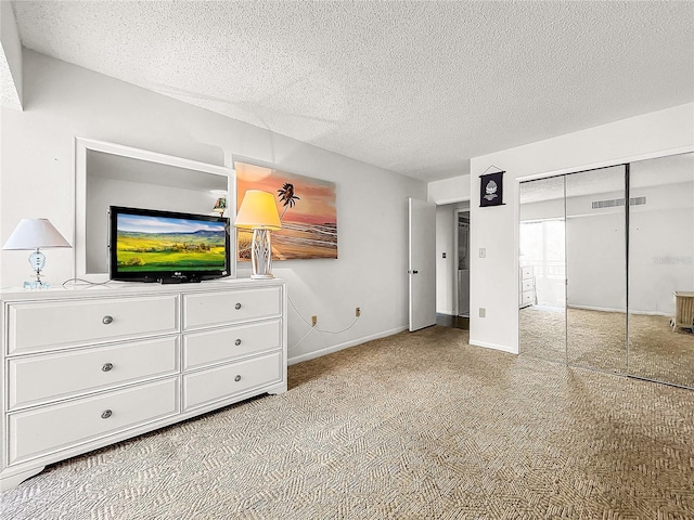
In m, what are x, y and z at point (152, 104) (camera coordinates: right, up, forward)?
(-1.51, 1.21, 2.54)

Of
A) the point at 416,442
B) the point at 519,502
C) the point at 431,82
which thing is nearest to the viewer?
the point at 519,502

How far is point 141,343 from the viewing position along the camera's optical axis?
2.06m

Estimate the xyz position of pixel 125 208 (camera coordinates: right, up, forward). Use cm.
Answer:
(-156, 36, 230)

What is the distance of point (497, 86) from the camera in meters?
2.47

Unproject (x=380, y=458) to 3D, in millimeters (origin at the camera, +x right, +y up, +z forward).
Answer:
(186, -1121, 1844)

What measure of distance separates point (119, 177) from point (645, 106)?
4.30 meters

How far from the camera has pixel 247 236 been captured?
10.1 feet

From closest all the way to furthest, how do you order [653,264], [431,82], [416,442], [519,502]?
[519,502]
[416,442]
[431,82]
[653,264]

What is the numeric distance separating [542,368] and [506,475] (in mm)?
1973

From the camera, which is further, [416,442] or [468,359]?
[468,359]

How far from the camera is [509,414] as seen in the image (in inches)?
92.2

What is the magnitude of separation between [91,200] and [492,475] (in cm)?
298

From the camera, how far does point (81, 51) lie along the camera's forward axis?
205 centimetres

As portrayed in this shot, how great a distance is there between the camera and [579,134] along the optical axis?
132 inches

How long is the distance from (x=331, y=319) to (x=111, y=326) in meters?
2.33

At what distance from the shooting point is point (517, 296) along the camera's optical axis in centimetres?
379

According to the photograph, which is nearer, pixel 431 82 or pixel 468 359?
pixel 431 82

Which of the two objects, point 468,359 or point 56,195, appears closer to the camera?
point 56,195

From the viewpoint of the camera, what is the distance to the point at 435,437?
6.75 ft

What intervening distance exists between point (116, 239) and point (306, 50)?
1797mm

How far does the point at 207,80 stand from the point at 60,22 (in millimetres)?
807

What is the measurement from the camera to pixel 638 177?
3.04 meters
